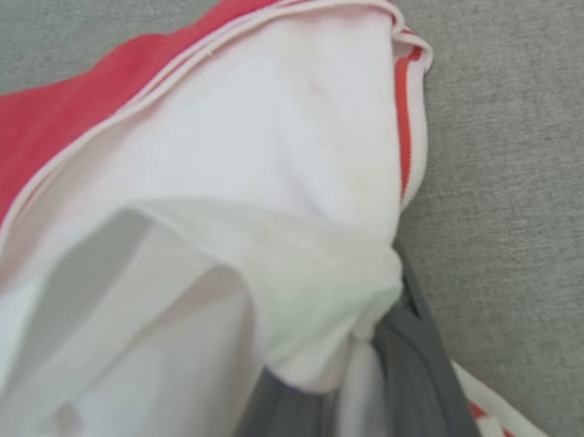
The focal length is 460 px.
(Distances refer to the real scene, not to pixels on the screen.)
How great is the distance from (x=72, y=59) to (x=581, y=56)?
0.17 m

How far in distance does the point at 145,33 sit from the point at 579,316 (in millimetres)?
165

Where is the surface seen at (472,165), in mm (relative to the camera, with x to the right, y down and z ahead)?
(51, -15, 122)

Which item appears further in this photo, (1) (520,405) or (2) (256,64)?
(2) (256,64)

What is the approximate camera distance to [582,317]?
0.334 ft

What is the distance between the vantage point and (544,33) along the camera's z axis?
0.13 meters

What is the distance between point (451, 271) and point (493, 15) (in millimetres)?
88

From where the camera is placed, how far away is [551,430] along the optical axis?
9.6 centimetres

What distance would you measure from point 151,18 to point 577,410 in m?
0.18

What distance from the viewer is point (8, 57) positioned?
186 millimetres

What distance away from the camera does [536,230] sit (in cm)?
11.2

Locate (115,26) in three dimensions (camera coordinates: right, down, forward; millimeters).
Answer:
(-63, -70, 177)

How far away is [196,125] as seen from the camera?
13.2cm

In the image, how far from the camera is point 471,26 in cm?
14.0

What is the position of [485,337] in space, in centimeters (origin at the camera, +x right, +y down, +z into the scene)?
(4.8, 3.0, 10.6)

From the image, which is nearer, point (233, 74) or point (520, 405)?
point (520, 405)

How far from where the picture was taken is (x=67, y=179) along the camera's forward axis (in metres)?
0.15

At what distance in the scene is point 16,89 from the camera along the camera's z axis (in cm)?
17.7

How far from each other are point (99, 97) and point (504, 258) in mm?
136
